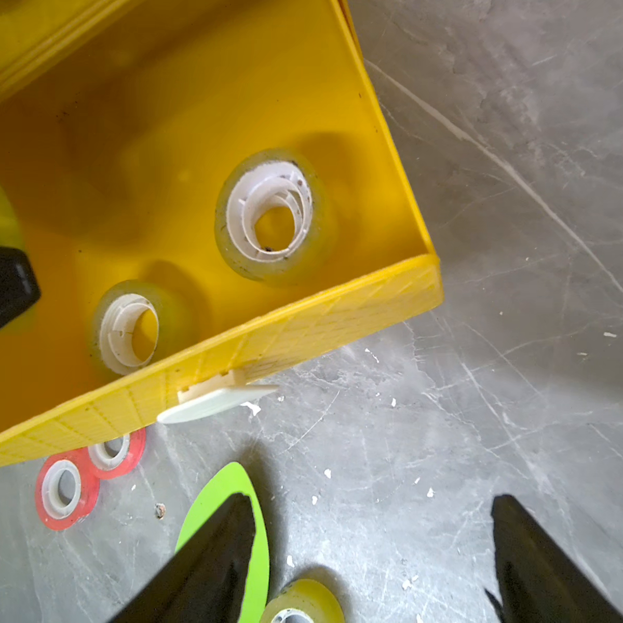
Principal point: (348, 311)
<question>If the gripper's fingertips are the origin and the axes are the camera's (x right, y down, z forward), what are the roll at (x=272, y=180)'s coordinates in millimetres?</question>
<answer>(-38, -102, 51)</answer>
